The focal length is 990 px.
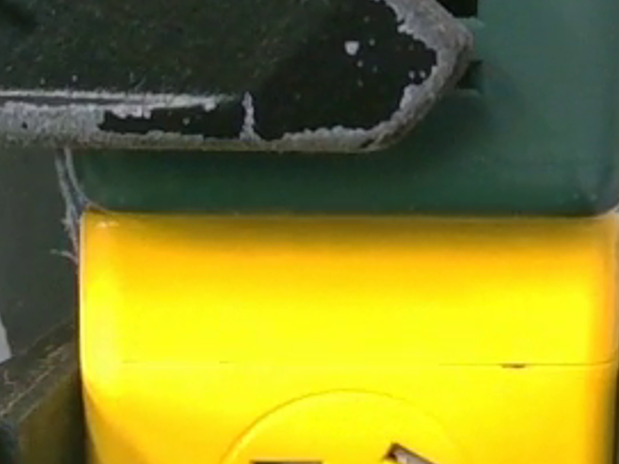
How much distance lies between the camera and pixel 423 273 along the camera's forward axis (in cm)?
9.9

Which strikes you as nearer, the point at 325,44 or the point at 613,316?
the point at 325,44

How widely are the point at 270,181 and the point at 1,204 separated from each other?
33.6cm

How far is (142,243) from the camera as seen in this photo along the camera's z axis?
102 millimetres

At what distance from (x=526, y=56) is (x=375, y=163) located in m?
0.017

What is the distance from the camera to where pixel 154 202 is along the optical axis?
0.097m

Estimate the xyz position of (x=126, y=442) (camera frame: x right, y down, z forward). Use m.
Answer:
(-0.019, 0.022, 0.105)

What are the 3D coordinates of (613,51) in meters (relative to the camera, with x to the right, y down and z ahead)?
(0.028, -0.017, 0.089)

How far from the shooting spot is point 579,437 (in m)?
0.102

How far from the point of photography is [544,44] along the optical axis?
3.50 inches

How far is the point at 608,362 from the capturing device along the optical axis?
0.102 meters

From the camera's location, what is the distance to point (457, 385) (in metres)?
0.101

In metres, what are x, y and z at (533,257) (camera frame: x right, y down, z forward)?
(0.023, 0.003, 0.099)

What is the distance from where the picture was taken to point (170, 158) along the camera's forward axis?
0.095 m

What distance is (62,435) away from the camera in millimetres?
106

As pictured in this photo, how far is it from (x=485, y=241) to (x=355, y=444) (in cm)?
2.5

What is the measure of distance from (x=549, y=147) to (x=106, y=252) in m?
0.045

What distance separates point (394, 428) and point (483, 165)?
0.029 meters

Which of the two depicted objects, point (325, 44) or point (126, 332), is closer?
point (325, 44)
